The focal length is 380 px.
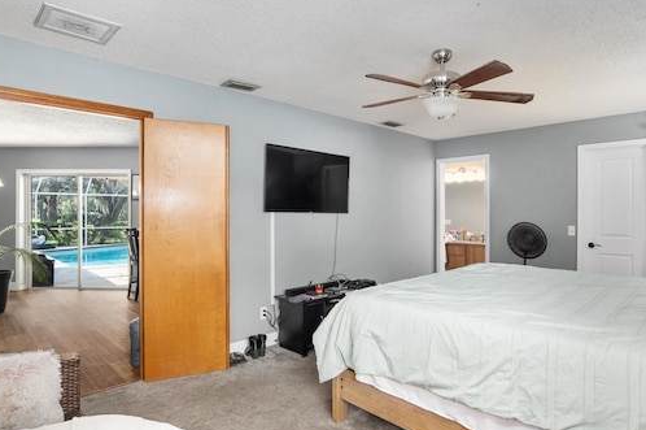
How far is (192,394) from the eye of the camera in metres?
2.88

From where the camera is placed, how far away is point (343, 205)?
14.9ft

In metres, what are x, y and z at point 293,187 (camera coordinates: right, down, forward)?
(-0.29, -0.29, 4.03)

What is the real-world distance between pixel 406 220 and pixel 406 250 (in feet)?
1.40

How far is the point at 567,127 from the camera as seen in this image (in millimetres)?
4324

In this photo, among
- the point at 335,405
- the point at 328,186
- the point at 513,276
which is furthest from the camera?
the point at 328,186

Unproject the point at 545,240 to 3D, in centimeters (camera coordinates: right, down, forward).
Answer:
(247, 29, 406)

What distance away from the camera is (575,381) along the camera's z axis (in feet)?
4.71

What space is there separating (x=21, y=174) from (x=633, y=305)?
328 inches

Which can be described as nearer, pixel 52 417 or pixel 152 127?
pixel 52 417

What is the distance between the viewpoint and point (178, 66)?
3.06 m

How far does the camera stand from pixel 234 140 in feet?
11.9

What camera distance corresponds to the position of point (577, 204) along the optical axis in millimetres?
4263

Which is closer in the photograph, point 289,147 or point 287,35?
point 287,35

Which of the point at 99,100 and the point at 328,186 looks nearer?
the point at 99,100

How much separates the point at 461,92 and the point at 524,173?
286cm

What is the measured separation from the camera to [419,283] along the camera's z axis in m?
2.65

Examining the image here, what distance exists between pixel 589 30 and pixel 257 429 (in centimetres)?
313

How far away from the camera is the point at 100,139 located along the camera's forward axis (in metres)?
6.26

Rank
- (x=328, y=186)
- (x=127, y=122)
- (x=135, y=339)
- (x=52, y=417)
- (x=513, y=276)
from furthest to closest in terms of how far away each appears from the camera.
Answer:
1. (x=127, y=122)
2. (x=328, y=186)
3. (x=135, y=339)
4. (x=513, y=276)
5. (x=52, y=417)

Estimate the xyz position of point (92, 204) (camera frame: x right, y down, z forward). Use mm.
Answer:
(-4084, -196, 7285)

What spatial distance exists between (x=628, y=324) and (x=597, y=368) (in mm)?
428

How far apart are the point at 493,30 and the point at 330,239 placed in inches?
111
